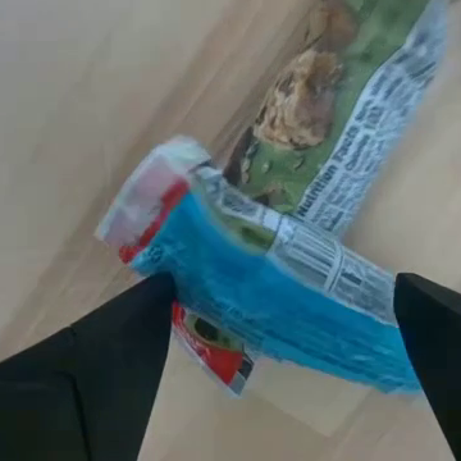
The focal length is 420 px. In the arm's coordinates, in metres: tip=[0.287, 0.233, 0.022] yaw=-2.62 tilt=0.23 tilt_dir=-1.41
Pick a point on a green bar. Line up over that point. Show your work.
Green bar: at (341, 119)
Where the gripper would land: (279, 299)
Offset right in the image ≈ 0.018 m
Offset up in the image ≈ 0.047 m
Image right, in the arm's axes = (cos(yaw), sin(yaw)) = (cos(-2.62), sin(-2.62)) = (-0.867, -0.498)
Image up, in the arm's axes = (-sin(yaw), cos(yaw)) = (0.498, -0.867)
Move = offset right × image right + offset up × image up = 0.018 × (-0.867, -0.498) + 0.047 × (0.498, -0.867) = (0.008, -0.050) m
New position = tip + move = (0.287, 0.233) + (0.008, -0.050) = (0.295, 0.183) m
Distance to move = √(0.008² + (-0.050)²) = 0.051 m
Lined up before the move (within 0.02 m)? 0.051 ≥ 0.02, so no
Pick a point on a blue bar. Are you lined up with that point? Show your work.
Blue bar: at (279, 314)
Where the gripper would land: (279, 299)
Offset right in the image ≈ -0.002 m
Offset up in the image ≈ -0.001 m
Image right, in the arm's axes = (cos(yaw), sin(yaw)) = (cos(-2.62), sin(-2.62)) = (-0.867, -0.498)
Image up, in the arm's axes = (-sin(yaw), cos(yaw)) = (0.498, -0.867)
Move = offset right × image right + offset up × image up = -0.002 × (-0.867, -0.498) + (-0.001) × (0.498, -0.867) = (0.001, 0.002) m
New position = tip + move = (0.287, 0.233) + (0.001, 0.002) = (0.288, 0.235) m
Distance to move = √(0.001² + 0.002²) = 0.002 m
Lined up (within 0.02 m)? 0.002 < 0.02, so yes
